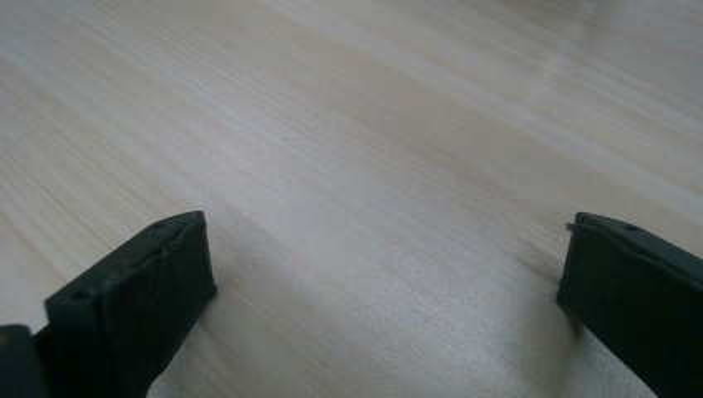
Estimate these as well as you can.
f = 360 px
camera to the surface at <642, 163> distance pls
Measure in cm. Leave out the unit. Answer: 11.6
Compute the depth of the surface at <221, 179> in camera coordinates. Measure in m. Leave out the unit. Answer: 0.114
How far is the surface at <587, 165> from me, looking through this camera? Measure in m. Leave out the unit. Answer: 0.115
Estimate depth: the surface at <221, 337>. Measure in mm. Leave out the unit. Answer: 93
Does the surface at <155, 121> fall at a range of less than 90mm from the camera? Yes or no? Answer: No.
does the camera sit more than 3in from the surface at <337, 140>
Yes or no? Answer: Yes.
